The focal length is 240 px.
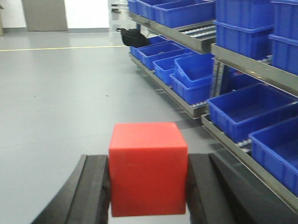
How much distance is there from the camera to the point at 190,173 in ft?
0.348

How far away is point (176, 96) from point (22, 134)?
1.301 m

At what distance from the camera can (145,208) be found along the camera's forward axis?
4.55 inches

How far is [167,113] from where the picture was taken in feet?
7.579

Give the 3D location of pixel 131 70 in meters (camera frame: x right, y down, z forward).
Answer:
(-0.238, -0.574, 3.347)

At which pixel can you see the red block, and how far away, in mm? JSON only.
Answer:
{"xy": [147, 169], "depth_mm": 106}

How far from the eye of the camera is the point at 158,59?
2645 millimetres

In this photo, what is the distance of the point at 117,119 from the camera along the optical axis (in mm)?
2193

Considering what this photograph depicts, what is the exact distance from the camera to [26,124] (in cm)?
207.7

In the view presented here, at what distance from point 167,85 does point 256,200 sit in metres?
2.271

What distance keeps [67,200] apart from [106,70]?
3.344 meters

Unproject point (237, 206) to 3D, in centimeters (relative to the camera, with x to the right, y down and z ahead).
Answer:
(2.8, 3.0, 8.1)

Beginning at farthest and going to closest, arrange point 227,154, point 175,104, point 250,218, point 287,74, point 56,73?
point 56,73 → point 175,104 → point 227,154 → point 287,74 → point 250,218

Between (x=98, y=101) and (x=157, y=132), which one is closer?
(x=157, y=132)

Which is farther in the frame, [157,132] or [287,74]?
[287,74]

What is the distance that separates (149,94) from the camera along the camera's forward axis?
2673 millimetres

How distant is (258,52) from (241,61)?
8.5cm

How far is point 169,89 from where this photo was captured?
228.7cm
